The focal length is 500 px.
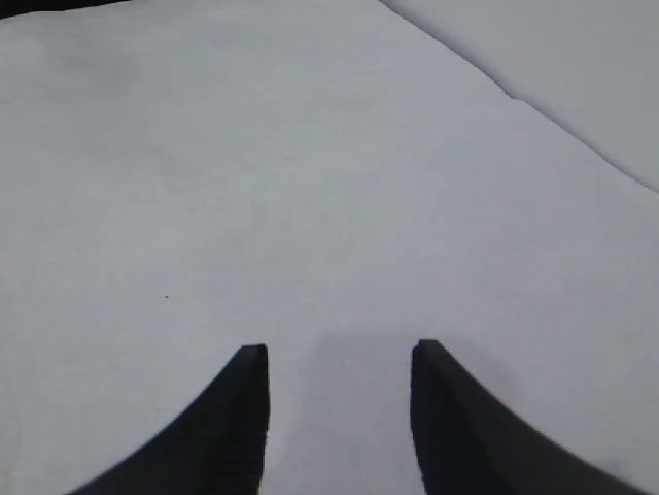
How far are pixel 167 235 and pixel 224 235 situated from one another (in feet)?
0.107

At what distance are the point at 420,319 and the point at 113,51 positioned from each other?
13.68 inches

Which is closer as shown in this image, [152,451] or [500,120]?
[152,451]

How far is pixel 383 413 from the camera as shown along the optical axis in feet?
0.740

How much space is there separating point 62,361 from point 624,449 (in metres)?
0.252

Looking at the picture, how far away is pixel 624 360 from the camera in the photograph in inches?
9.73

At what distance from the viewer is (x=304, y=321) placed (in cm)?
25.7

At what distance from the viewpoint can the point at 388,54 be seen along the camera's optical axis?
0.442 meters

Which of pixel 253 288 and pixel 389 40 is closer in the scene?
pixel 253 288

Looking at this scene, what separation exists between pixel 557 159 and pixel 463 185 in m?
0.074

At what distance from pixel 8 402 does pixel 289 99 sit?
264mm

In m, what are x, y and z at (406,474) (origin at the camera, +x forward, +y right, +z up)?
(0.208, 0.029, -0.101)

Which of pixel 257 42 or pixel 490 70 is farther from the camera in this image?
pixel 257 42

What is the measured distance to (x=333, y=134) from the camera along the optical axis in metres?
0.363

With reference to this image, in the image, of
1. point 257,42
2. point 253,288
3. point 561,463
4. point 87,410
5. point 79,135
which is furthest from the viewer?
point 257,42

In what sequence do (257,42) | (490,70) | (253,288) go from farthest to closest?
(257,42) → (490,70) → (253,288)

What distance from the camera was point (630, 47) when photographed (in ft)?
0.933

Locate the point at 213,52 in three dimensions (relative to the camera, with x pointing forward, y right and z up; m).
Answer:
(0.437, -0.104, 0.148)

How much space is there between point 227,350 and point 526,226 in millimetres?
188

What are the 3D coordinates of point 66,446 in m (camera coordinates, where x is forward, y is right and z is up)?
(0.212, -0.111, -0.091)

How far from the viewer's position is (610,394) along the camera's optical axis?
235mm

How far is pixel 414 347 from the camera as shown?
24.9cm

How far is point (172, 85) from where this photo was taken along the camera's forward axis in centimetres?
40.0
